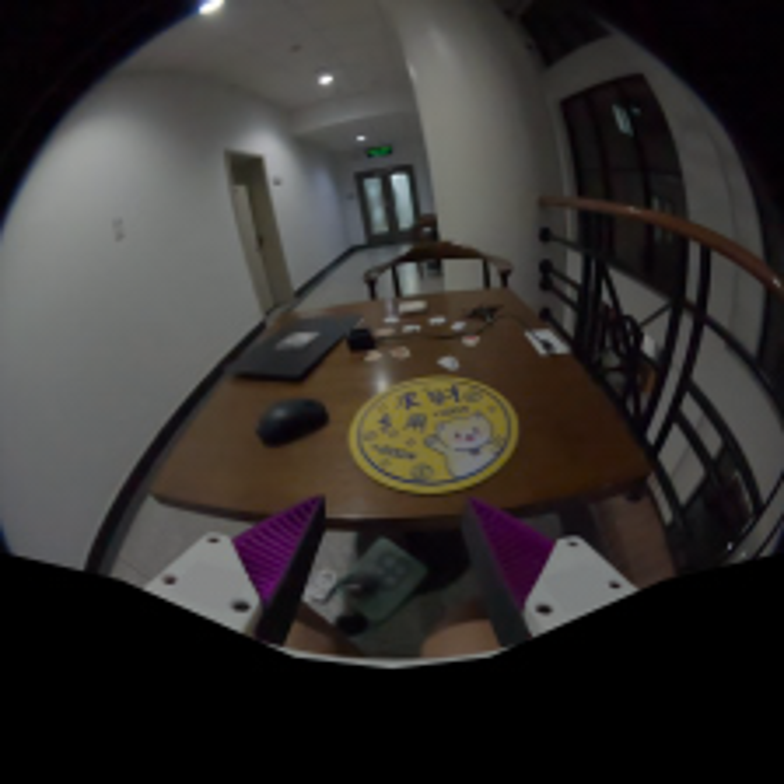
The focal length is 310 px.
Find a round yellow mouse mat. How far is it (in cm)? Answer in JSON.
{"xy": [428, 435], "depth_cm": 38.1}
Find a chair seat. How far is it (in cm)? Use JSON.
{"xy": [393, 596], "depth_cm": 83.6}
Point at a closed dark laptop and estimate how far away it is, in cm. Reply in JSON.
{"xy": [288, 351], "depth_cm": 64.7}
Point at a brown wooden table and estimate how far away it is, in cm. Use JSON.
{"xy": [526, 379], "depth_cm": 44.9}
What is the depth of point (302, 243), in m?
4.160
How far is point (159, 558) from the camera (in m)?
0.992
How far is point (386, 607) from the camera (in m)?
0.805
